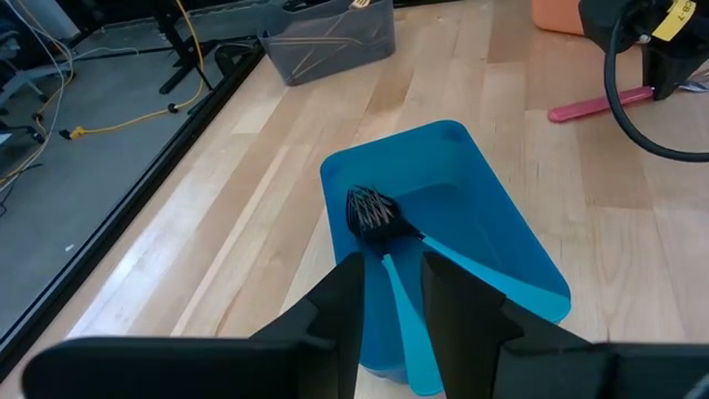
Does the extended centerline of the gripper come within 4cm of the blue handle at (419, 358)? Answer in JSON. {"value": false}
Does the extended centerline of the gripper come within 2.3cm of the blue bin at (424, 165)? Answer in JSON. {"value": false}
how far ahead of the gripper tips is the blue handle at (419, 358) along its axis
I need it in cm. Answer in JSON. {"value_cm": 5.5}
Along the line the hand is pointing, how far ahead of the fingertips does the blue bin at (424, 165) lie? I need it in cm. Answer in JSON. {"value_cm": 22.9}
